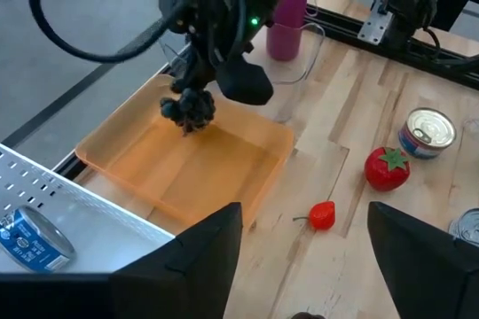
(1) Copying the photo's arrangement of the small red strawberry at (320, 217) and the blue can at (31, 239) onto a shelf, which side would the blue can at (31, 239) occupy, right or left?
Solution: left
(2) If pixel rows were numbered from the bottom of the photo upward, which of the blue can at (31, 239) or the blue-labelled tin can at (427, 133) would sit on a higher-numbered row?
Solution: the blue-labelled tin can
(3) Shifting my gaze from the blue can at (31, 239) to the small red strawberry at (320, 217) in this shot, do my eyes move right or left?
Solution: right
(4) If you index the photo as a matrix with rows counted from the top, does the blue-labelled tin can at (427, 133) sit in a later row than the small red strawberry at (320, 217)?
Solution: no
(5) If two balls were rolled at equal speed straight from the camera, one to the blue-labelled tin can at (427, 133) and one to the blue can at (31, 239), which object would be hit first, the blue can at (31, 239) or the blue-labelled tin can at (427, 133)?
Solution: the blue can
